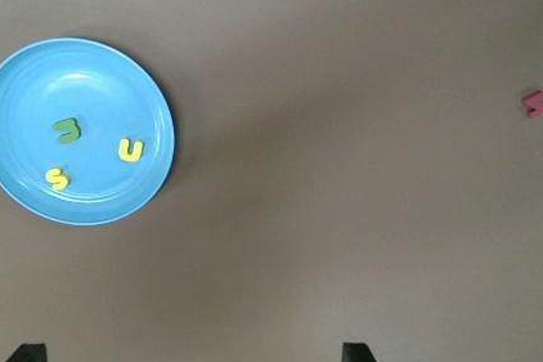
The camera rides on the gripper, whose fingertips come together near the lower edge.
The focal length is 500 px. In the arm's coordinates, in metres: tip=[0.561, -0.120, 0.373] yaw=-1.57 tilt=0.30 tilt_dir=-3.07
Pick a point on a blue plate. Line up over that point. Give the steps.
Blue plate: pixel (31, 108)
Where the gripper would land: (209, 87)
Error right in the image ≈ -0.184 m
Error up in the image ≈ -0.015 m
Image right, in the arm's axes = (cos(yaw), sin(yaw)) = (cos(-1.57), sin(-1.57)) = (0.001, -1.000)
Image up, in the arm's axes = (-sin(yaw), cos(yaw)) = (1.000, 0.001)
Move = error right × image right + error up × image up = -0.184 × (0.001, -1.000) + (-0.015) × (1.000, 0.001) = (-0.015, 0.184) m
Goal = tip + move = (0.561, -0.120) + (-0.015, 0.184) = (0.546, 0.064) m
Distance to move = √((-0.015)² + 0.184²) = 0.185 m
Already lined up (within 0.02 m)? 0.185 ≥ 0.02, so no
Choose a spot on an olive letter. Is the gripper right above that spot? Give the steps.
Olive letter: pixel (70, 129)
Where the gripper would land: (209, 87)
Error right in the image ≈ -0.146 m
Error up in the image ≈ -0.037 m
Image right, in the arm's axes = (cos(yaw), sin(yaw)) = (cos(-1.57), sin(-1.57)) = (0.001, -1.000)
Image up, in the arm's axes = (-sin(yaw), cos(yaw)) = (1.000, 0.001)
Move = error right × image right + error up × image up = -0.146 × (0.001, -1.000) + (-0.037) × (1.000, 0.001) = (-0.037, 0.146) m
Goal = tip + move = (0.561, -0.120) + (-0.037, 0.146) = (0.524, 0.026) m
Distance to move = √((-0.037)² + 0.146²) = 0.151 m
Lined up (within 0.02 m)? 0.151 ≥ 0.02, so no
